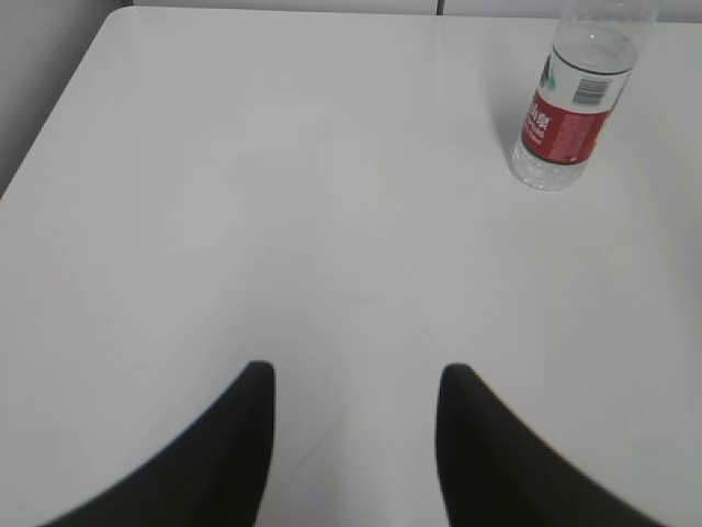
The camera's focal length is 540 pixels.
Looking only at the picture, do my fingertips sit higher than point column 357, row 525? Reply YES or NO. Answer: YES
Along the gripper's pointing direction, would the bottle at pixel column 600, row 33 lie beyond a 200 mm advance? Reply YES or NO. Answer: YES
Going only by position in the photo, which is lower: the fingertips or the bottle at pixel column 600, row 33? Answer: The fingertips
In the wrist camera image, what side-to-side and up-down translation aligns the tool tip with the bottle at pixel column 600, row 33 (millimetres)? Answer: Right: 163 mm and up: 74 mm
